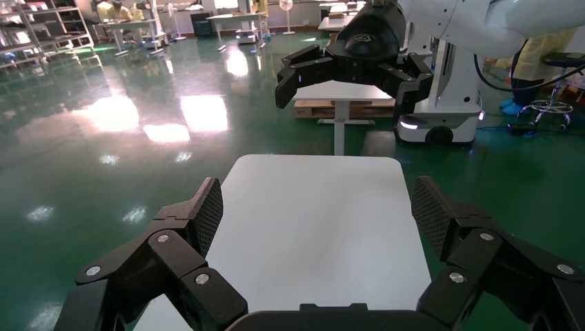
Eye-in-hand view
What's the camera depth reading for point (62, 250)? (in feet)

5.3

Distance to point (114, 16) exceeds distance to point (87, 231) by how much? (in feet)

11.8

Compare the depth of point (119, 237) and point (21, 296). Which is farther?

point (119, 237)

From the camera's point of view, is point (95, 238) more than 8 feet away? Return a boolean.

False

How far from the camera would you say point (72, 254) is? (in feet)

5.3

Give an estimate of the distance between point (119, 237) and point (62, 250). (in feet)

0.9

